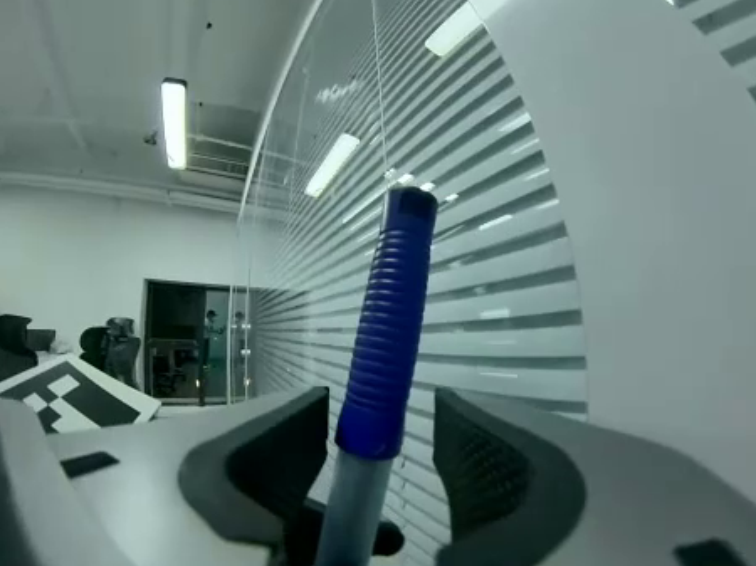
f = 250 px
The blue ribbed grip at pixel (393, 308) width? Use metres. 0.03
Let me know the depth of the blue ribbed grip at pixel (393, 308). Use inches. 5
